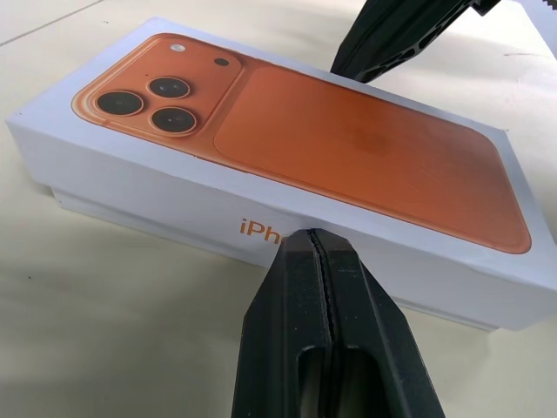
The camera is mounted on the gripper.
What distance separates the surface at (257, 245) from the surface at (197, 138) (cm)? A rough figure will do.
4

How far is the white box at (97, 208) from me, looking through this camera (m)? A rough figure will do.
0.12

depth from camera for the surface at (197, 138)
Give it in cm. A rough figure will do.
10

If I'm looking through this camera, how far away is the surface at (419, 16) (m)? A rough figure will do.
0.14

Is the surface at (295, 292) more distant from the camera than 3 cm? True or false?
true

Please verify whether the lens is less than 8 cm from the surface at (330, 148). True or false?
false

